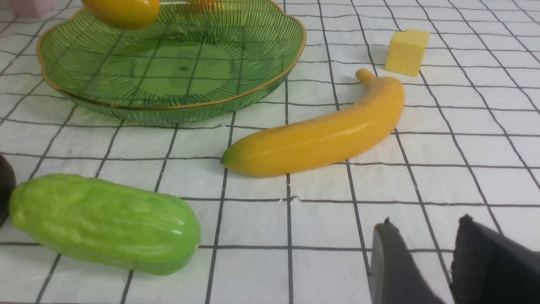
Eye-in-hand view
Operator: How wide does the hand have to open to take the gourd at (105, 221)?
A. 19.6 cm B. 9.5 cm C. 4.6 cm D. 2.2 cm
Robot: C
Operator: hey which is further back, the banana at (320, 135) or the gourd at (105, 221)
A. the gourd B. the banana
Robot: B
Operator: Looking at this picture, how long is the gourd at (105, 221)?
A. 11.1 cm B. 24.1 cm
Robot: A
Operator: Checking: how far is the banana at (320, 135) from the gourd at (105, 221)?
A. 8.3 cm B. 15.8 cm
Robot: B
